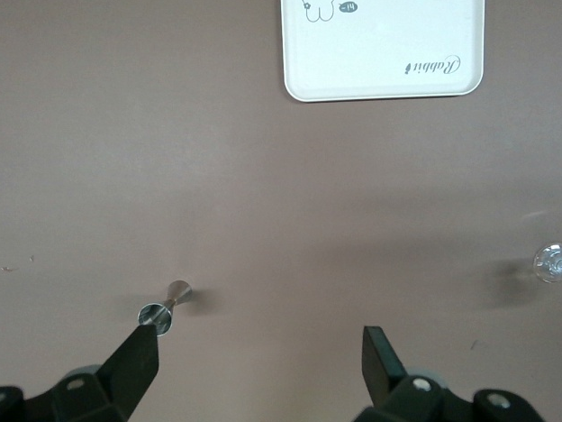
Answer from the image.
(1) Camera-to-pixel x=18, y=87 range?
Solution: 550 mm
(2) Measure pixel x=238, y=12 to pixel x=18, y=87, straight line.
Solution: 366 mm
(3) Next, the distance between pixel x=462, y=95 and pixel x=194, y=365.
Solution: 631 mm
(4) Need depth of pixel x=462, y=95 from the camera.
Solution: 547 mm
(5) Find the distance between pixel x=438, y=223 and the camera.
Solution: 572 mm
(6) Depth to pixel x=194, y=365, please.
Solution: 603 mm
